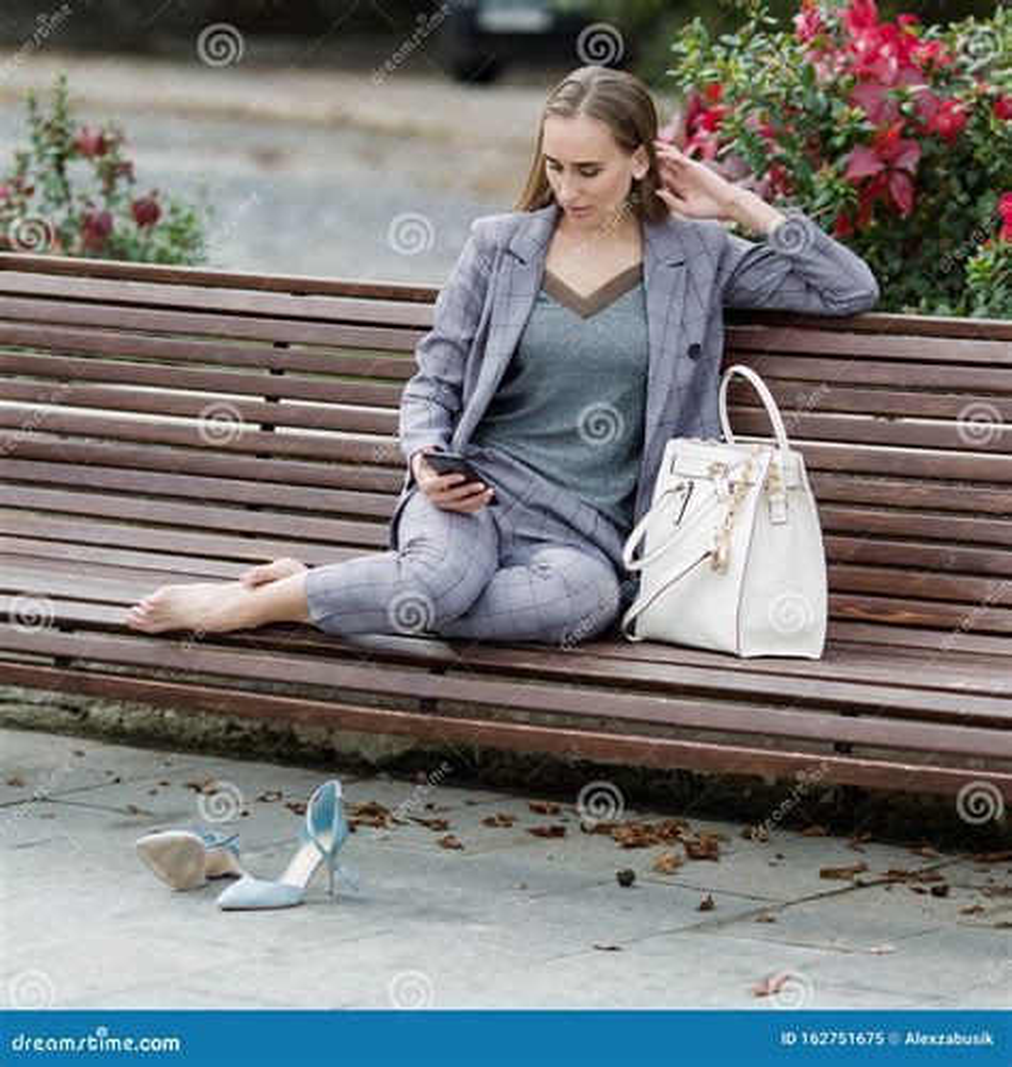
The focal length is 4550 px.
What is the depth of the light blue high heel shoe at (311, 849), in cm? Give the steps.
Edge pixels: (339, 782), (222, 911)
True size across the view ≈ 31.4 cm
Apparent size = √((339 - 222)² + (911 - 782)²) = 174 px
Distance from the camera = focal length × true size / apparent size = 4550 × 31.4 / 174 = 821.1 cm
